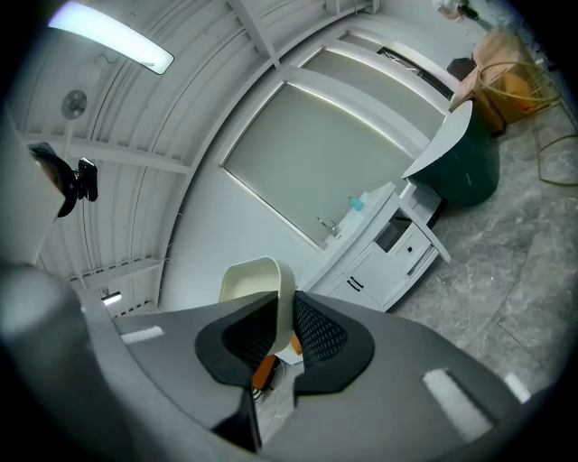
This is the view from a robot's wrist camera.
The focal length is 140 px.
Pixel (238, 181) — depth? In centimetres, please. It's about 161 centimeters away.
Roughly how far is pixel (334, 161) from pixel (306, 183) in the actual scene? In centimetres, please. That's roughly 40 centimeters.
Tell me how far into the scene pixel (334, 161) sits, measured from the camera. In centimetres, please. Roughly 139 centimeters from the viewpoint.
